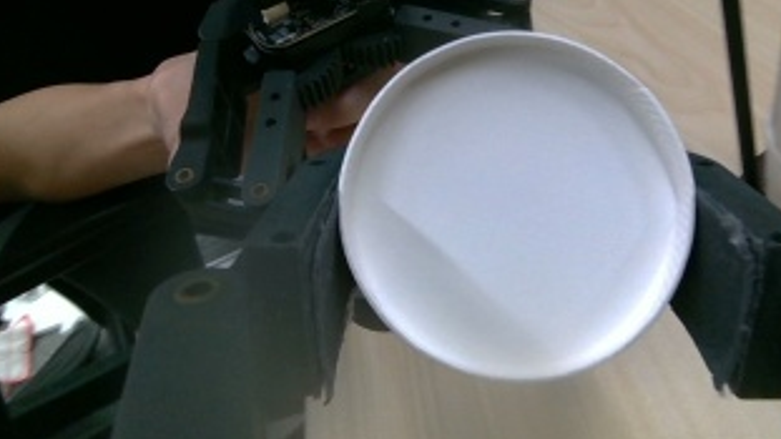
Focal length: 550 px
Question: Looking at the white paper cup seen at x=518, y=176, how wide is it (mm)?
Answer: Approx. 52 millimeters.

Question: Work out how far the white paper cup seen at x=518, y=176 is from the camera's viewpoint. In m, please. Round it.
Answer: Approx. 0.08 meters.

